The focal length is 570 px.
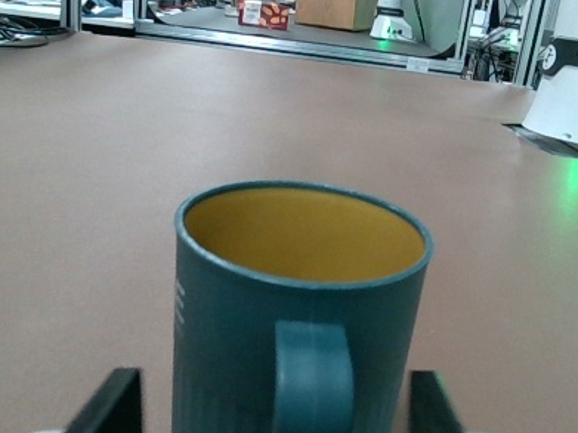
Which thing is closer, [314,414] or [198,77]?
[314,414]

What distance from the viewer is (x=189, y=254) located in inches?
6.30

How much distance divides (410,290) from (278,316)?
0.040 m

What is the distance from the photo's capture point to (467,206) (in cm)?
50.1

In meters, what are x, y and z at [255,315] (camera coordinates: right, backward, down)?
(-0.009, -0.150, 0.025)

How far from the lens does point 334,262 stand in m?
0.217

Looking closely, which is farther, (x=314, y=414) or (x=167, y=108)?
(x=167, y=108)

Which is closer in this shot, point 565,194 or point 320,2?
point 565,194

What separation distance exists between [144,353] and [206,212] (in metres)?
0.102

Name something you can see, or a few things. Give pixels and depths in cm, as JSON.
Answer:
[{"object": "cup", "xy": [296, 350], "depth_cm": 14.1}]

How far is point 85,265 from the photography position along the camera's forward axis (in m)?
0.335

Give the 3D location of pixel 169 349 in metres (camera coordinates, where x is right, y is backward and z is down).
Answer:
(-0.054, -0.270, 0.060)

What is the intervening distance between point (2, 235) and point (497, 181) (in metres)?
0.459

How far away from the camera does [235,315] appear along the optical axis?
15.2cm

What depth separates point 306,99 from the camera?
3.001ft

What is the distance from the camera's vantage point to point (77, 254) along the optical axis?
34.5cm

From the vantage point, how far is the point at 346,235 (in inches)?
8.36

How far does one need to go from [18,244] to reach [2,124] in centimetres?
29.5
